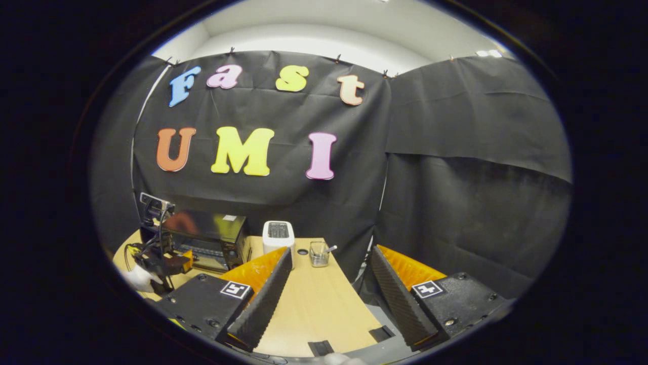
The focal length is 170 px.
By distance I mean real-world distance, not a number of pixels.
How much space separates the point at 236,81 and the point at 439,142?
47.86 inches

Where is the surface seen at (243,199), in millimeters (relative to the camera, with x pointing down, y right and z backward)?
(90, -468, -856)

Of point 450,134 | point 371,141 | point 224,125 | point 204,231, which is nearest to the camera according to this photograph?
point 204,231

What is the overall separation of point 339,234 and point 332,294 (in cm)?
60.6

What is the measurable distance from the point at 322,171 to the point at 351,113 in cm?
45.7

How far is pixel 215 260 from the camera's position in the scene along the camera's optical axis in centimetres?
47.1

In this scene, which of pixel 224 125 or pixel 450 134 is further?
pixel 224 125

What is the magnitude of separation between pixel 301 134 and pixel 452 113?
2.664 feet

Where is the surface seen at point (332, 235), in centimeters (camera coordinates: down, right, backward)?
(37.7, 4.9, -104.5)

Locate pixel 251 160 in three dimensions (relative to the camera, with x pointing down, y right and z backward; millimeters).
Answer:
(-163, -418, -850)

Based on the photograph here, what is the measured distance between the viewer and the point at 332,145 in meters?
0.932

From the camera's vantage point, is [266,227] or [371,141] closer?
[266,227]

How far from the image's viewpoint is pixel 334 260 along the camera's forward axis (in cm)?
68.5

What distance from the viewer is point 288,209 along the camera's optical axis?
94.1 centimetres

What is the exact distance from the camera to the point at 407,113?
798 millimetres

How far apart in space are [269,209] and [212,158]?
482mm

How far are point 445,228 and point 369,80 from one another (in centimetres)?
113.6

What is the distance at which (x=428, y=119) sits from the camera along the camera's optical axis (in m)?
0.644

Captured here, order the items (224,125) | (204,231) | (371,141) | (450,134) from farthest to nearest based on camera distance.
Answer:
(371,141) → (224,125) → (450,134) → (204,231)

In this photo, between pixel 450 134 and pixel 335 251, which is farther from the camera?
pixel 335 251

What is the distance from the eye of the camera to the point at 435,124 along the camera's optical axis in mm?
602

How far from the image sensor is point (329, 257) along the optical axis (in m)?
0.703

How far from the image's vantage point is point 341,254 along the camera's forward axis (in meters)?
1.098
